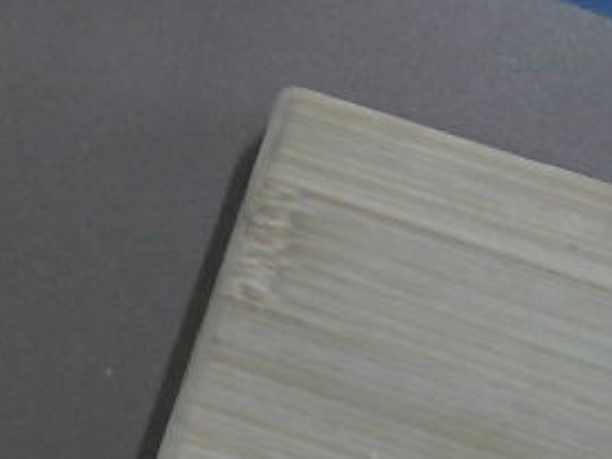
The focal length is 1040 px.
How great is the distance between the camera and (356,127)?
0.19 metres

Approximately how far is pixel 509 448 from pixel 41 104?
4.34 inches

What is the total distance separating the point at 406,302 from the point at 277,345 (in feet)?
0.08

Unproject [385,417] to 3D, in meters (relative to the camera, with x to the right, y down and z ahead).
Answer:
(0.014, 0.033, 0.182)

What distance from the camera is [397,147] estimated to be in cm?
19.4

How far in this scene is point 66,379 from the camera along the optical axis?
0.19 meters

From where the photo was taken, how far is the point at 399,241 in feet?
0.62

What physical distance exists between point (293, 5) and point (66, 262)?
69 mm

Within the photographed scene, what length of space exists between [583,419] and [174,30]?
4.27 inches

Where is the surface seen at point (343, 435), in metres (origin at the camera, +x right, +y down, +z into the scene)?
(0.006, 0.036, 0.181)

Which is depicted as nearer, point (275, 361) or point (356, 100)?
point (275, 361)

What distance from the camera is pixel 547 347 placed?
18.8 centimetres

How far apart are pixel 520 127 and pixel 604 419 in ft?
0.20

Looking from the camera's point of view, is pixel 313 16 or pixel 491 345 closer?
pixel 491 345

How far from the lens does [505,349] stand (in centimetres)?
18.7

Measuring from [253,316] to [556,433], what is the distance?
5.7 centimetres

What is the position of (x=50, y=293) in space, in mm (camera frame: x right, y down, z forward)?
(-49, 12, 196)

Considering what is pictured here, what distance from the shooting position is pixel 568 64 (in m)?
0.22

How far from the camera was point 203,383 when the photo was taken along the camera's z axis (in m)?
0.18

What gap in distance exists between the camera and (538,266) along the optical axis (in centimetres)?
19.1

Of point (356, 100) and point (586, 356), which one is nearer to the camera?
point (586, 356)
